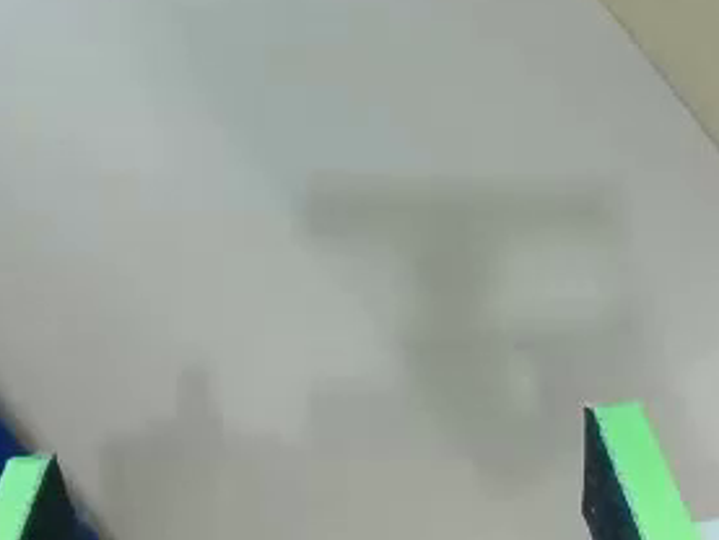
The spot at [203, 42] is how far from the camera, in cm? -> 25.8 cm
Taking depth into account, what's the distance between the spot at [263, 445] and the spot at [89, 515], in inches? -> 2.2 in
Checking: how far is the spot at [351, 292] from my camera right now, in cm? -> 25.3 cm
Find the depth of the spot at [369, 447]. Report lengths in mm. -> 252 mm
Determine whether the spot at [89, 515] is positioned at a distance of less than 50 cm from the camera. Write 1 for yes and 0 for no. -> 1
